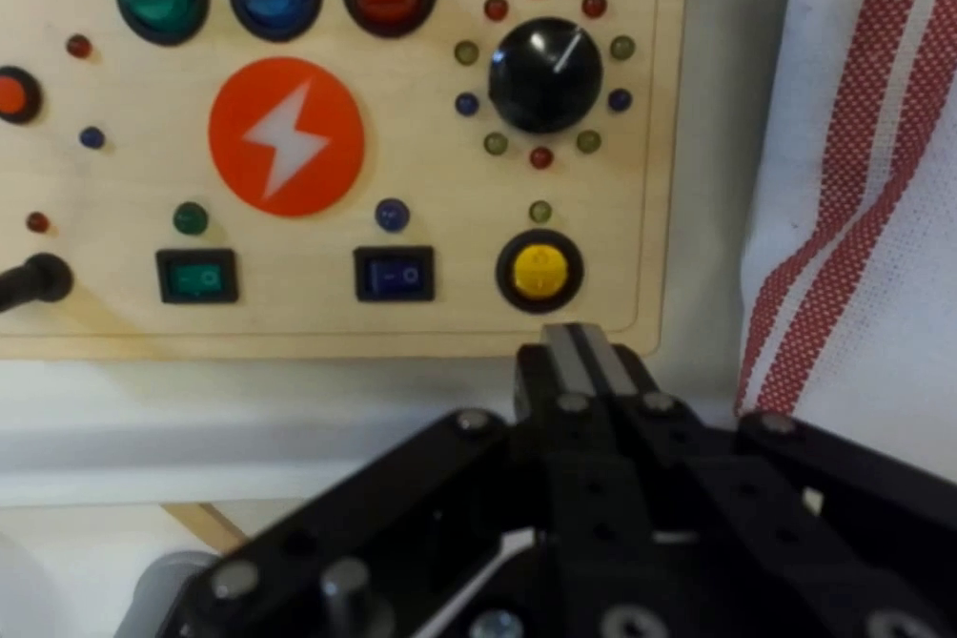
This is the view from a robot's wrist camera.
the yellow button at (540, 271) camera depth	18 centimeters
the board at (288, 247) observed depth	19 centimeters
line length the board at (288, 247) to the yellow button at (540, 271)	7 centimeters
